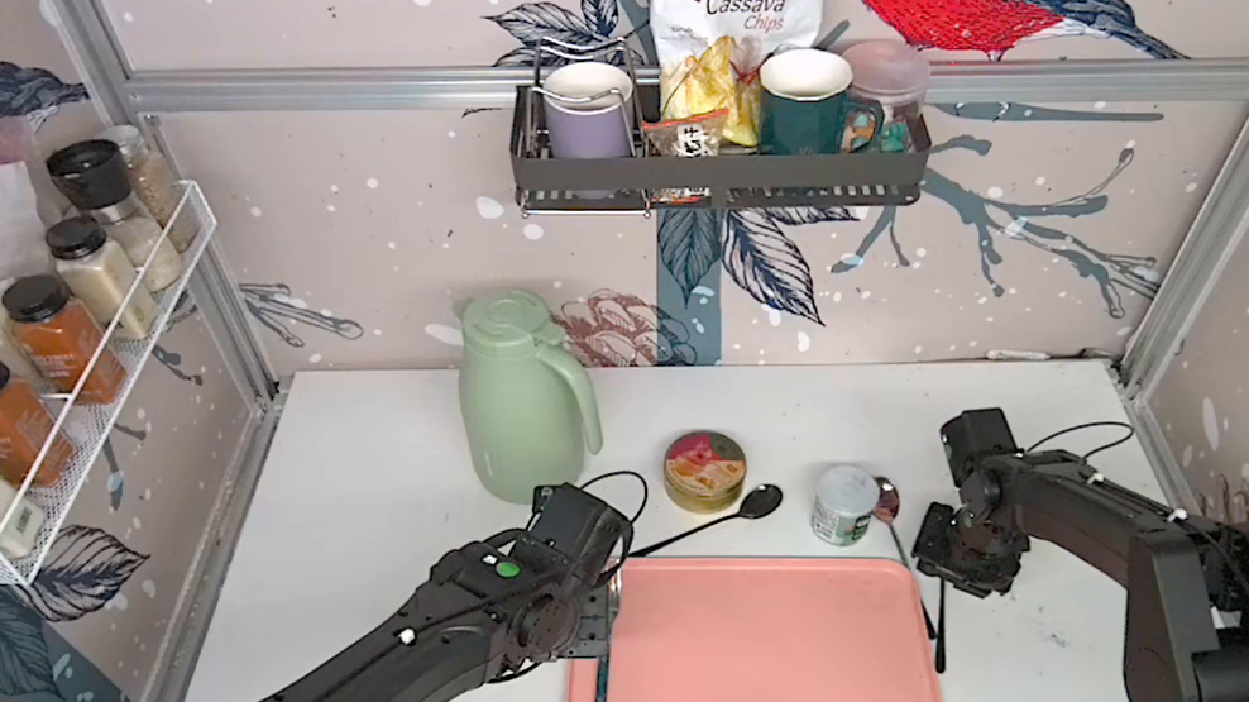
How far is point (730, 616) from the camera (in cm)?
100.5
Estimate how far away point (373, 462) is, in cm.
114.7
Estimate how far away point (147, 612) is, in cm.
101.5
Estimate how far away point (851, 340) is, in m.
1.26
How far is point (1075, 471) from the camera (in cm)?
74.1
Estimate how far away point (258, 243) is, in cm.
110.1
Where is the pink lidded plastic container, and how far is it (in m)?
(898, 75), 0.861 m
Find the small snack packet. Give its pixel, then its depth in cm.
(702, 134), 85.9 cm
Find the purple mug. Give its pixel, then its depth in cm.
(587, 104), 80.5 cm
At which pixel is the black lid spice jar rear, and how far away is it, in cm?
(92, 173), 79.8 cm
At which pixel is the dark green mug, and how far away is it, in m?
(809, 100), 0.817 m
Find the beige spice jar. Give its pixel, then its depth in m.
(96, 271), 0.771 m
